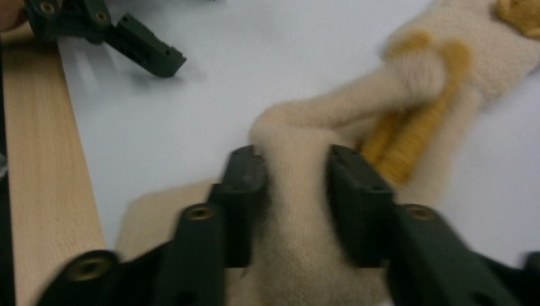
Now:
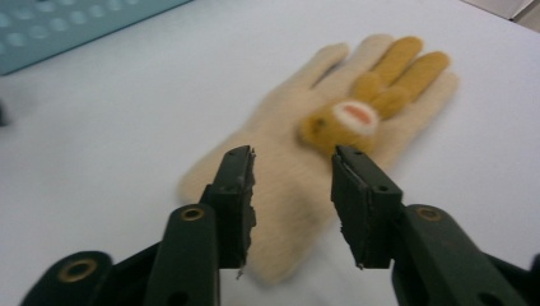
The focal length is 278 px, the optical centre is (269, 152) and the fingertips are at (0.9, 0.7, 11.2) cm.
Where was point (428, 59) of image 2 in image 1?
out of view
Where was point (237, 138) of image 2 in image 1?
[426, 16]
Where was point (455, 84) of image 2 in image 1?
out of view
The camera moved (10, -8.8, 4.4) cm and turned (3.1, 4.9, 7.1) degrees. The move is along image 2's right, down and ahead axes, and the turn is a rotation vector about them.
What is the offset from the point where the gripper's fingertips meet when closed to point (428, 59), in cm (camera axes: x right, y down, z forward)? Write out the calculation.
In image 1: out of view, so can't triangulate
Estimated depth ≈ 19.4 cm
Right of the camera ≈ 11.2 cm
Down from the camera ≈ -6.6 cm
From the fingertips = (right, down, depth) − fingertips = (11.2, -6.6, 19.4) − (0.9, 0.7, 11.2) = (10.3, -7.3, 8.2) cm
Is that point where the fingertips would close? no
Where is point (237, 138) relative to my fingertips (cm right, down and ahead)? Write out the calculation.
In image 1: (426, 16)
Lens distortion: small
With the camera's turn undone = (426, 16) rotated by (-3.1, -4.9, -7.1) degrees = (377, 23)
Parallax in x = 377 − 237 = 140 px
Pixels from centre = 377 − 269 = 108 px
Depth = (focal length × move right − pixels from centre × move ahead) ÷ parallax = (278 × 10 − 108 × 4.4) ÷ 140 = (2780 − 475.2) ÷ 140 = 2304.8 ÷ 140 = 16.5 cm
Right of the camera = (x − centre x) × depth ÷ focal length = (237 − 269) × 16.5 ÷ 278 = -1.9 cm
Down from the camera = (y − centre y) × depth ÷ focal length = (138 − 152) × 16.5 ÷ 278 = -0.8 cm
From the fingertips = (right, down, depth) − fingertips = (-1.9, -0.8, 16.5) − (0.9, 0.7, 11.2) = (-2.8, -1.5, 5.3) cm
Is that point where the fingertips would close? no
